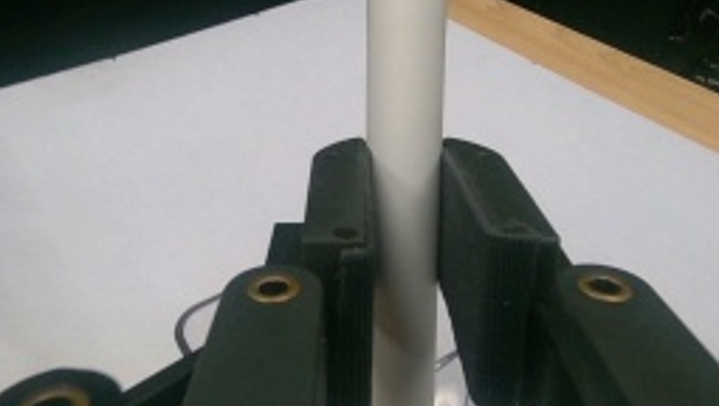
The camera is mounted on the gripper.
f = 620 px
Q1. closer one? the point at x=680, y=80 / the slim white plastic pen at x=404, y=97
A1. Between the slim white plastic pen at x=404, y=97 and the point at x=680, y=80, the nearer to the camera turns out to be the slim white plastic pen at x=404, y=97.

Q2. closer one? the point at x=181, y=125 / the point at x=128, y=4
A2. Between the point at x=128, y=4 and the point at x=181, y=125, the nearer to the camera turns out to be the point at x=181, y=125.

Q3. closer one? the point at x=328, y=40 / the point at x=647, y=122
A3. Between the point at x=647, y=122 and the point at x=328, y=40, the nearer to the camera turns out to be the point at x=647, y=122.

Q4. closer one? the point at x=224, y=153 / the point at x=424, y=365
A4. Between the point at x=424, y=365 and the point at x=224, y=153, the nearer to the camera turns out to be the point at x=424, y=365.

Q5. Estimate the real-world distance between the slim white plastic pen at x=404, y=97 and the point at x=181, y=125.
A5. The distance from the slim white plastic pen at x=404, y=97 to the point at x=181, y=125 is 0.330 metres.

